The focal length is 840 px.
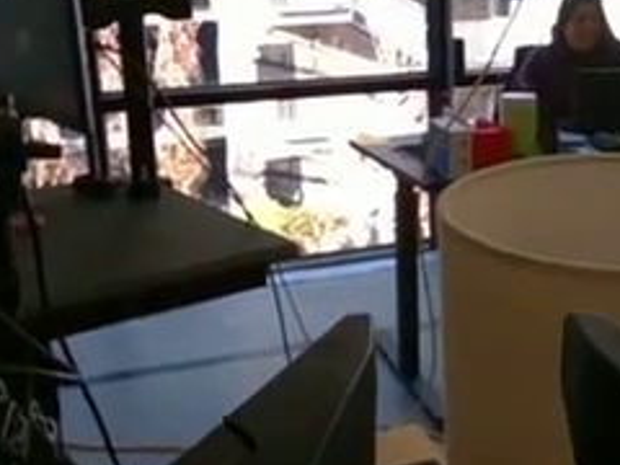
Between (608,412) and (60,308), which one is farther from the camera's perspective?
(60,308)

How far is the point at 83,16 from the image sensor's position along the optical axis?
1.034 meters

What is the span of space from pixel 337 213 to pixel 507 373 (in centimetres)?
357.9

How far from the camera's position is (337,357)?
0.089 m

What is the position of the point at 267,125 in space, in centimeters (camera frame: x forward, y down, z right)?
(369.4, -47.3, -17.7)

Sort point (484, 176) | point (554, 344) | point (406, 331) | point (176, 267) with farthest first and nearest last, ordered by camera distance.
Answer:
point (406, 331)
point (176, 267)
point (484, 176)
point (554, 344)

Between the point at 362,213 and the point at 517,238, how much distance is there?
11.683 ft

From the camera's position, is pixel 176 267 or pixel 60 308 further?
pixel 176 267

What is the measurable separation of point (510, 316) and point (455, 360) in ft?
0.175

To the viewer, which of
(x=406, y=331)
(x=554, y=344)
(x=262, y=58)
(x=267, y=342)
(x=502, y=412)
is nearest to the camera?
(x=554, y=344)

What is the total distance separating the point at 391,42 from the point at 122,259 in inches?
110.66

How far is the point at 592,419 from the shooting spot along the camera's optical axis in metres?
0.088

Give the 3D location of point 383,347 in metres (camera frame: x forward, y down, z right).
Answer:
(3.083, 0.422, 0.279)

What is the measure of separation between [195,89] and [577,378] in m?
3.567

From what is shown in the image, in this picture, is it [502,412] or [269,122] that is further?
[269,122]

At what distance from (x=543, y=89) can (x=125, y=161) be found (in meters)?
1.811

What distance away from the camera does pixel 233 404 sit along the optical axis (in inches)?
110.85

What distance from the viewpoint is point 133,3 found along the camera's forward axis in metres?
1.353

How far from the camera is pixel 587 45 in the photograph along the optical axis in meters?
2.941

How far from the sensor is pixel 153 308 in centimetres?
112.0

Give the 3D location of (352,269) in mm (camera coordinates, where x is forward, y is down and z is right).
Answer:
(3798, 168, 203)

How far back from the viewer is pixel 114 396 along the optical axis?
114.82 inches

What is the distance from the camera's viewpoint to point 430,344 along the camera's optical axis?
9.927ft
